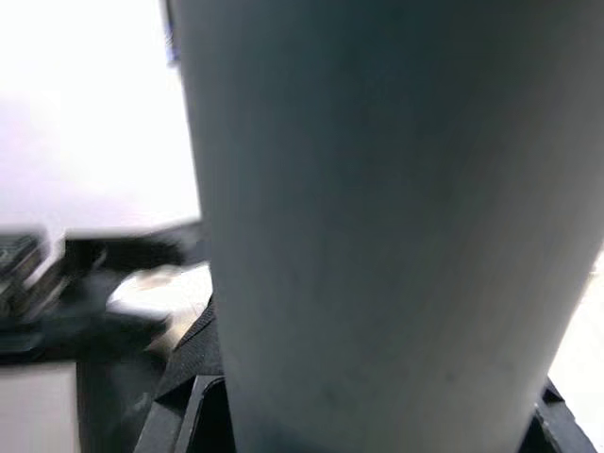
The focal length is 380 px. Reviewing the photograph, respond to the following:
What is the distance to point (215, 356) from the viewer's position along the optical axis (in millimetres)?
69

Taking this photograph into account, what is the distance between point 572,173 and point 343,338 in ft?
0.108

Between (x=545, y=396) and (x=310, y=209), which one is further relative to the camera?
(x=545, y=396)

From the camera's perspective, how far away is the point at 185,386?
0.065 meters

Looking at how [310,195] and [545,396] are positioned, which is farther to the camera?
[545,396]

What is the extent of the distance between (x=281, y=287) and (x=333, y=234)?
11mm

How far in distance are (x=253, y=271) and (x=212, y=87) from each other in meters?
0.024

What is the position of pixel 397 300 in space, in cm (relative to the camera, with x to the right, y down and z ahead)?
(1.1, 1.0, 4.6)

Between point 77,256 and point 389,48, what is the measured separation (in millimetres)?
214

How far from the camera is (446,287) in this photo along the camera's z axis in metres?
0.045

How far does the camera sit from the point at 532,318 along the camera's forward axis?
0.049 metres

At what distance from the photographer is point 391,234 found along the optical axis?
0.143 ft

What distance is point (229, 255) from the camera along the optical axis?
5.3 centimetres

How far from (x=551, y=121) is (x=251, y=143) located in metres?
0.033

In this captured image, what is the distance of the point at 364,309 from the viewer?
0.048 metres

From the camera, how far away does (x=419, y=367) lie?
5.0 cm

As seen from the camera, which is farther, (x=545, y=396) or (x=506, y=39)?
(x=545, y=396)

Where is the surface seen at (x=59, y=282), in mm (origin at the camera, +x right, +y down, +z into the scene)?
(-132, 33, 207)

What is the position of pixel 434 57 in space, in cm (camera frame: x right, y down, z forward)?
(1.3, -1.6, 3.8)

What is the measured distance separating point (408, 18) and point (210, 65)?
22 mm

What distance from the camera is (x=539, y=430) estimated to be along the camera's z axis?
0.061m
